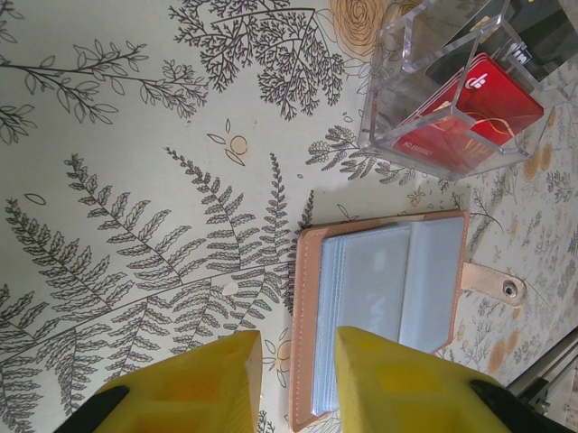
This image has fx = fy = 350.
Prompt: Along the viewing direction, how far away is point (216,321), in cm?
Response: ~14 centimetres

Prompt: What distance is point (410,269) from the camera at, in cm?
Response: ~21 centimetres

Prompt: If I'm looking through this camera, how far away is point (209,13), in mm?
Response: ~121 millimetres

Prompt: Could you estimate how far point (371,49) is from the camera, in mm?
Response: ~173 millimetres

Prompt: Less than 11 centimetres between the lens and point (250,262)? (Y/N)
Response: N

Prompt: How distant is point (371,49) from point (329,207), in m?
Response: ~0.08 metres

